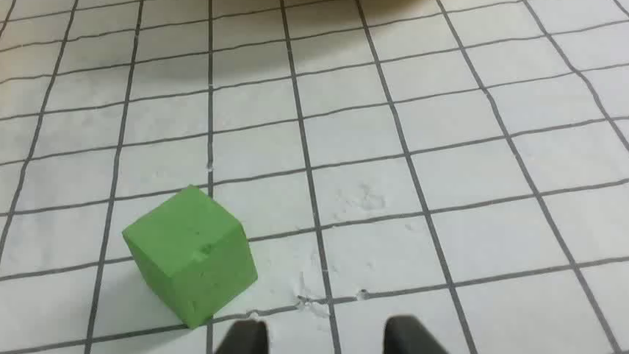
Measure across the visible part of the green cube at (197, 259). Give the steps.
Physical size ≈ 4.7 cm
Edges: (161, 204), (227, 304)
Size in pixels = √((227 - 161)² + (304 - 204)²) = 120 px
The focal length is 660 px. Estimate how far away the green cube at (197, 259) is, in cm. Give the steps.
Depth = focal length × physical size / size in pixels = 660 × 4.7 / 120 = 25.9 cm
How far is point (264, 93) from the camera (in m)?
0.37
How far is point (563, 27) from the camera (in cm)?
37.3
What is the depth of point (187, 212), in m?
0.26
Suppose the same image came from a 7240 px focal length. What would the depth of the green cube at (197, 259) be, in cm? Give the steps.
Depth = focal length × physical size / size in pixels = 7240 × 4.7 / 120 = 283.6 cm
